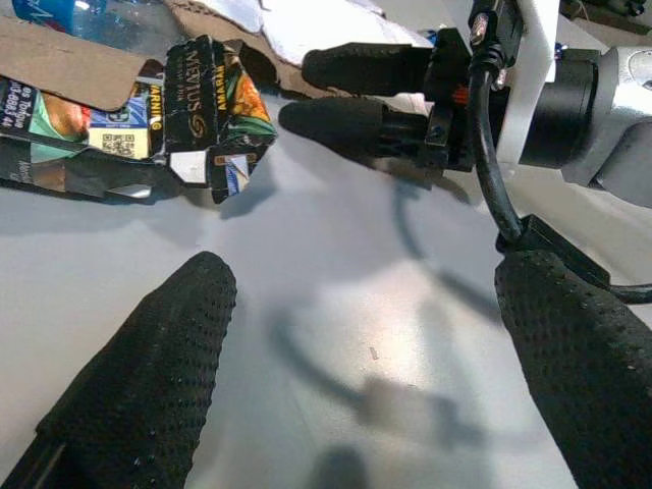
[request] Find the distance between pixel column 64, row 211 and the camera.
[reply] 5.4 inches
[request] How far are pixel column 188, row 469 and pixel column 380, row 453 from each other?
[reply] 2.7 inches
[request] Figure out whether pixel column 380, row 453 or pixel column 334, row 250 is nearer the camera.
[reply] pixel column 380, row 453
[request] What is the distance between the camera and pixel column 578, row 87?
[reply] 6.7 inches
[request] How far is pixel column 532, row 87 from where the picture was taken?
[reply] 5.9 inches
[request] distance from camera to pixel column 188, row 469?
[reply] 2.8 inches
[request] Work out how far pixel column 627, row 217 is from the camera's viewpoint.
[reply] 10.9 inches
